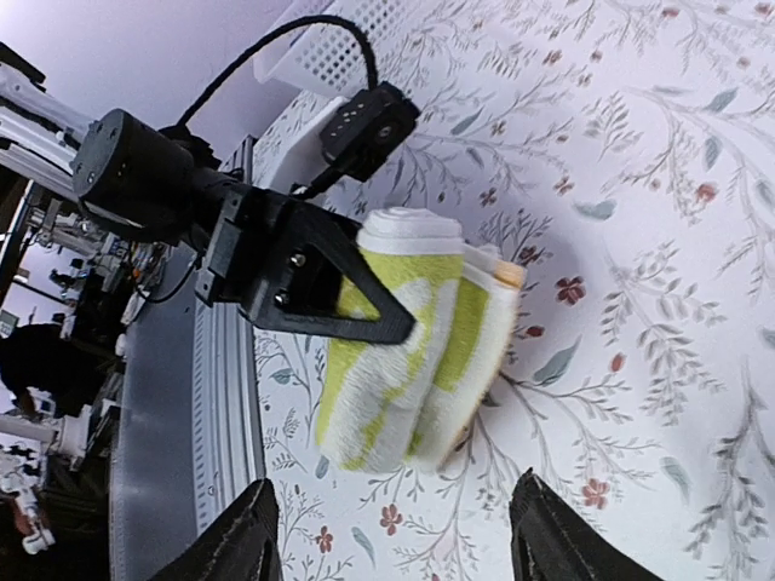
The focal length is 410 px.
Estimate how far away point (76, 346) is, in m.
2.46
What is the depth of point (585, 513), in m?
0.15
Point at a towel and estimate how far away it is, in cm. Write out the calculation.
Position in the image: (378, 384)
Edge pixels: (354, 470), (423, 209)
Size in pixels = sqrt((423 - 354)**2 + (470 - 209)**2) = 270 px
Real size ~ 12.8 cm
Depth = focal length * real size / size in pixels = 410 * 12.8 / 270 = 19.4 cm
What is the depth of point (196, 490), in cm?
38.1
